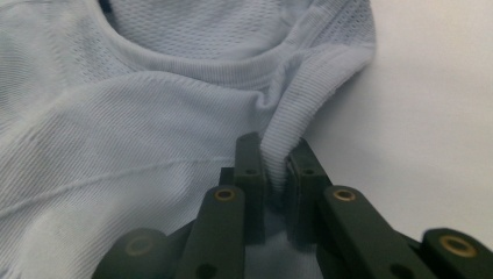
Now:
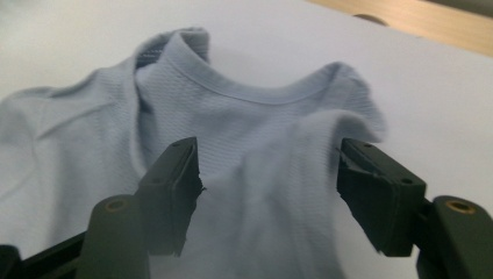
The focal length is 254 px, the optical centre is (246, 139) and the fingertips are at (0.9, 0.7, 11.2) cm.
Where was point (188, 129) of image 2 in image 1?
[151, 15]
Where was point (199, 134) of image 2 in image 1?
[165, 20]
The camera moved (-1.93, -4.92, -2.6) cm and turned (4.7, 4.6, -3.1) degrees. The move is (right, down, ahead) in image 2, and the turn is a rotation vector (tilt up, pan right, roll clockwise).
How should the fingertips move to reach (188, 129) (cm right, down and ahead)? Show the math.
Same point in image 1: (151, 15)
Lens distortion: small
Without the rotation = (151, 15) rotated by (-4.7, -4.6, 3.1) degrees = (137, 31)
Parallax in y = 31 - 129 = -98 px
Pixels from centre = 31 - 139 = -108 px
Depth = (focal length * move down - pixels from centre * move ahead) / parallax = (254 * (-4.92) - (-108) * (-2.6)) / (-98) = (-1249.68 - 280.8) / (-98) = -1530.48 / (-98) = 15.6 cm
Right of the camera = (x - centre x) * depth / focal length = (188 - 246) * 15.6 / 254 = -3.6 cm
Down from the camera = (y - centre y) * depth / focal length = (129 - 139) * 15.6 / 254 = -0.6 cm
From the fingertips = (right, down, depth) - fingertips = (-3.6, -0.6, 15.6) - (0.9, 0.7, 11.2) = (-4.5, -1.3, 4.4) cm
Between the fingers? no
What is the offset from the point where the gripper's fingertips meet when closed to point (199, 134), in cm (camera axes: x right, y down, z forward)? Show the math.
Same point in image 1: (165, 20)
Lens distortion: small
Without the rotation = (165, 20) rotated by (-4.7, -4.6, 3.1) degrees = (151, 37)
Parallax in y = 37 - 134 = -97 px
Pixels from centre = 37 - 139 = -102 px
Depth = (focal length * move down - pixels from centre * move ahead) / parallax = (254 * (-4.92) - (-102) * (-2.6)) / (-97) = (-1249.68 - 265.2) / (-97) = -1514.88 / (-97) = 15.6 cm
Right of the camera = (x - centre x) * depth / focal length = (199 - 246) * 15.6 / 254 = -2.9 cm
Down from the camera = (y - centre y) * depth / focal length = (134 - 139) * 15.6 / 254 = -0.3 cm
From the fingertips = (right, down, depth) - fingertips = (-2.9, -0.3, 15.6) - (0.9, 0.7, 11.2) = (-3.8, -1.0, 4.4) cm
Between the fingers? no
